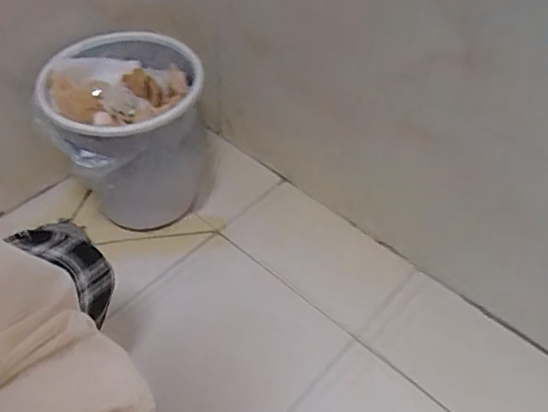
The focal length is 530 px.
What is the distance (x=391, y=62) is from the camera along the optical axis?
0.714 meters

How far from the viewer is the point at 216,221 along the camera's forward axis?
95.9cm

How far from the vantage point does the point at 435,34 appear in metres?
0.590

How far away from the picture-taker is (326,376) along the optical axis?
0.797 metres

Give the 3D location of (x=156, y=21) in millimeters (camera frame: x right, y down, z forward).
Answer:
(-224, -352, 1004)

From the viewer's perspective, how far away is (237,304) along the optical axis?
2.843ft

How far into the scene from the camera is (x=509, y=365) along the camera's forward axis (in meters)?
0.828

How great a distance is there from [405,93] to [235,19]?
1.027 ft

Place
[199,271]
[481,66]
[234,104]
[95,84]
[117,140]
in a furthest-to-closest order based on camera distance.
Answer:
[234,104]
[199,271]
[95,84]
[117,140]
[481,66]

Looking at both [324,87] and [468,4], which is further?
[324,87]

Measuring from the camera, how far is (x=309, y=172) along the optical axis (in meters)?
0.995

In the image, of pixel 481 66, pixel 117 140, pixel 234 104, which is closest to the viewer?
pixel 481 66

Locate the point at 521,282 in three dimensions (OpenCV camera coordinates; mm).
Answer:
(359, 110, 772)

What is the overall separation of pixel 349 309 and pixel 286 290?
0.546 feet

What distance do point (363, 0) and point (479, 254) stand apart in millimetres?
418

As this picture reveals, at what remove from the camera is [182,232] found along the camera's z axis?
0.949 m

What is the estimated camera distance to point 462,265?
84.1cm

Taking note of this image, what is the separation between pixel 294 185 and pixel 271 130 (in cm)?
11.5

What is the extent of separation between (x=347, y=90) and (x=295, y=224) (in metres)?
0.323

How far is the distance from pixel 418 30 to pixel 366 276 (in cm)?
47.5

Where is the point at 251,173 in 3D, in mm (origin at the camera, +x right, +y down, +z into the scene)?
(-45, -67, 1072)

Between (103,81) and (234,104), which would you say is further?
(234,104)

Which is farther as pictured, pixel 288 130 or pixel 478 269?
pixel 288 130
